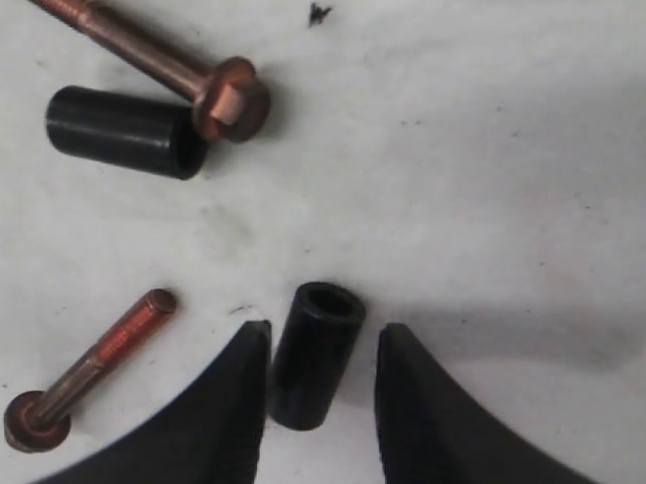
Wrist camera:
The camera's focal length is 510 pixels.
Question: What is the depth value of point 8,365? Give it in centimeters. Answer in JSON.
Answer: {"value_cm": 18}

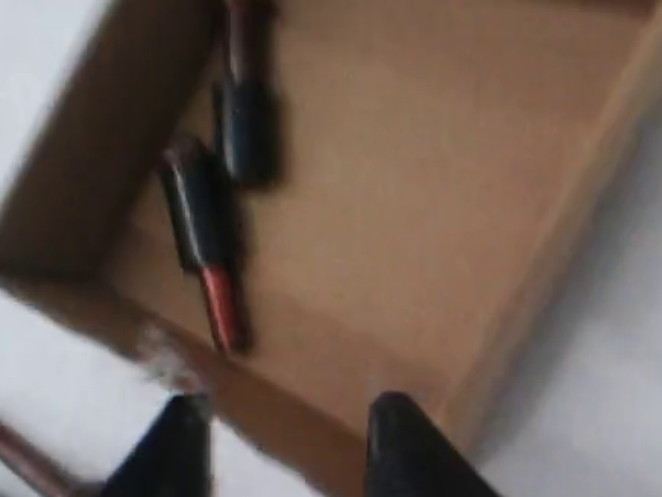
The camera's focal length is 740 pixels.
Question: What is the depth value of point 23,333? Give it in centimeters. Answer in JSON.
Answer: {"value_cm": 26}

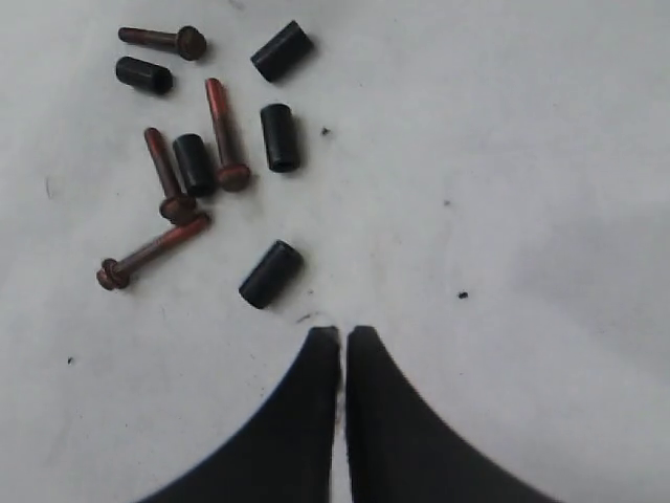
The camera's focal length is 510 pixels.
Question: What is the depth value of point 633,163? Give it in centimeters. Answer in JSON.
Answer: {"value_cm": 23}

